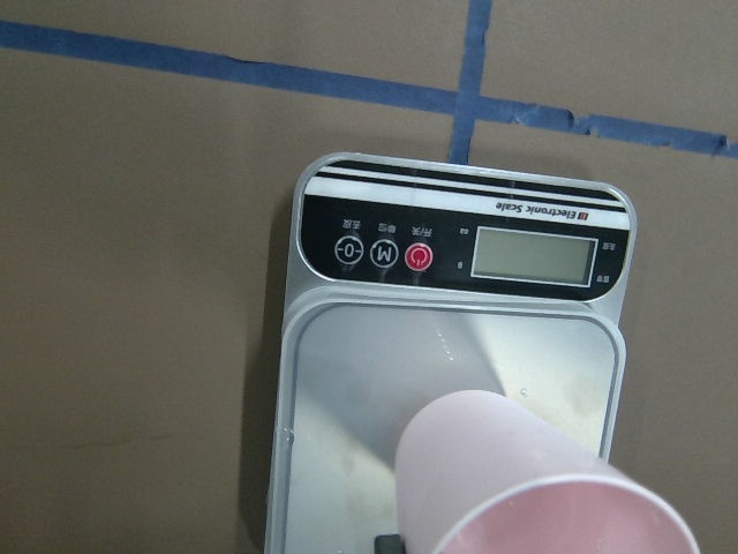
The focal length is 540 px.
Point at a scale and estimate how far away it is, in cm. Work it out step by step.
Position in the image: (442, 279)
Edges: (282, 351), (621, 379)
Size in pixels = sqrt((621 - 282)^2 + (379 - 351)^2) = 340 px
Real size: about 14.2 cm
Distance = focal length * real size / size in pixels = 540 * 14.2 / 340 = 22.6 cm
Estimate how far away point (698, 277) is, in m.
0.26
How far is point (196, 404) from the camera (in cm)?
24.1
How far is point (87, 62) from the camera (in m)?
0.21
